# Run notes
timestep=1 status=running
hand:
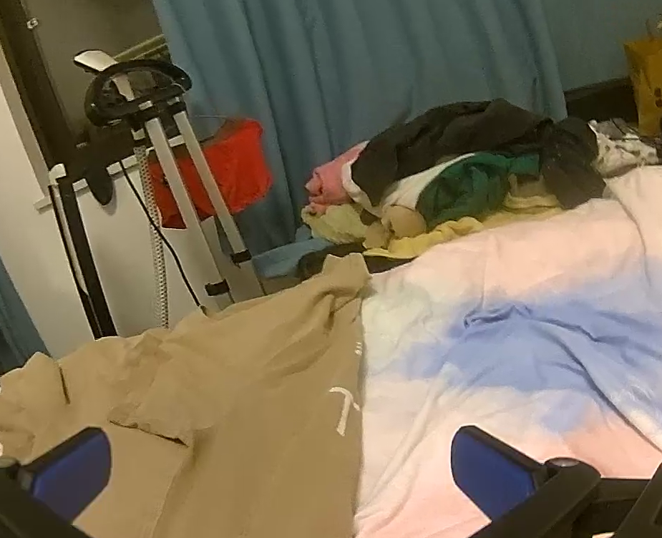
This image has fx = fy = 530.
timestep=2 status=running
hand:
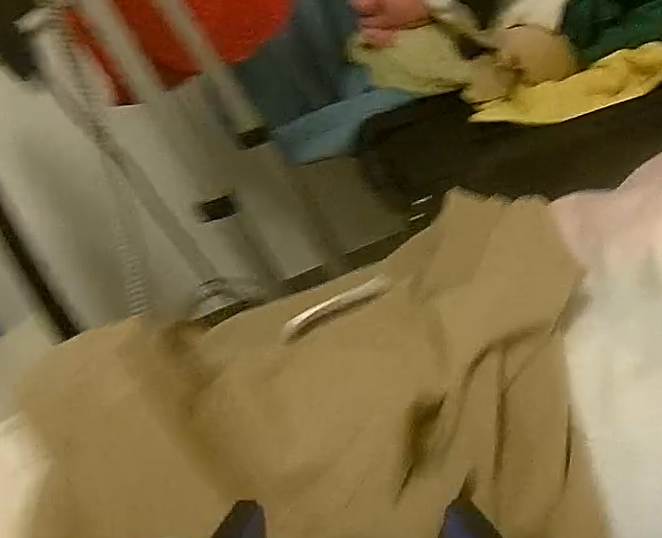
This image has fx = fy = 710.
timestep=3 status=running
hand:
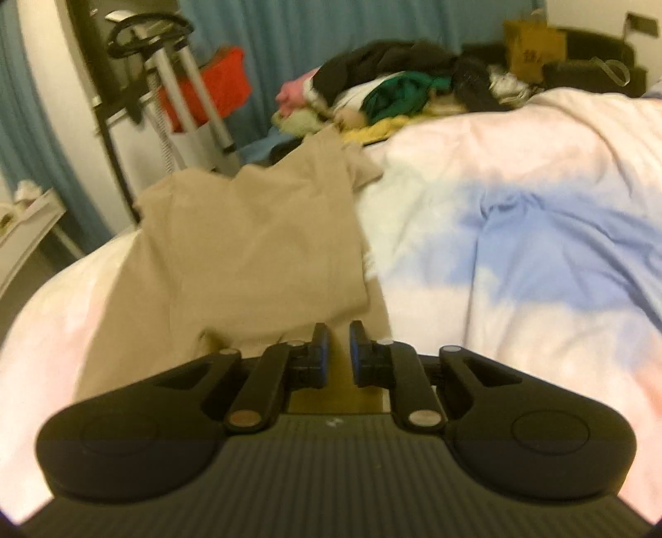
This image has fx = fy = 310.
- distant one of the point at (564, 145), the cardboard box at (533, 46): The cardboard box at (533, 46).
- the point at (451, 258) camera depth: 19.4 centimeters.
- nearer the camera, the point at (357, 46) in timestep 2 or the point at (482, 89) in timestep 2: The point at (482, 89) in timestep 2.
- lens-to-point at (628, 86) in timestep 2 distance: 77.2 centimeters.
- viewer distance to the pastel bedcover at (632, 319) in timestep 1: 38.6 centimeters.
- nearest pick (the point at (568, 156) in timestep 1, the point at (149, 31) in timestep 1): The point at (568, 156) in timestep 1.
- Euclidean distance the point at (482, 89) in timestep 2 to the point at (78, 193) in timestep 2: 95.6 centimeters.
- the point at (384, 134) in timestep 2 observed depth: 98.3 centimeters.
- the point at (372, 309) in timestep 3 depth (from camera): 16.3 centimeters.
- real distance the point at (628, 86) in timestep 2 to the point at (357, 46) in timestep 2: 47.4 centimeters.
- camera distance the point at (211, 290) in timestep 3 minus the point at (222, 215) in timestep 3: -6.3 centimeters.
